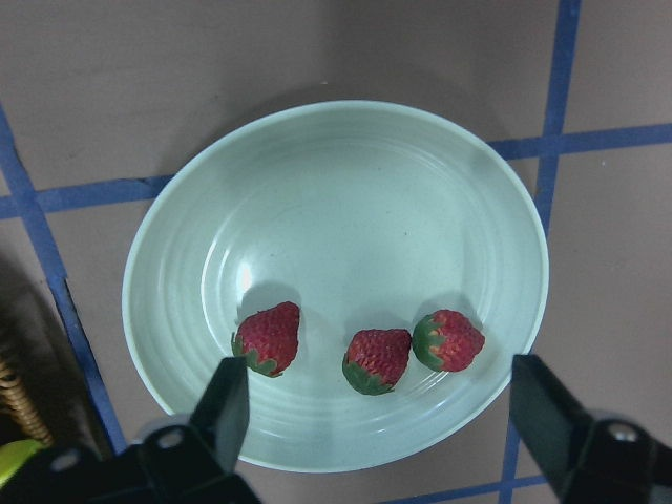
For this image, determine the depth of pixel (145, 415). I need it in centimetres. about 27 centimetres
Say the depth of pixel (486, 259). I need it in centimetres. about 24 centimetres
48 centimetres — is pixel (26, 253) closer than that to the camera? yes
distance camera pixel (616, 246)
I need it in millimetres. about 263 millimetres
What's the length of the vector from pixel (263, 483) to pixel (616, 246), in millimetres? about 249 millimetres
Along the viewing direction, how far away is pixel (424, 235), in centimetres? about 24 centimetres
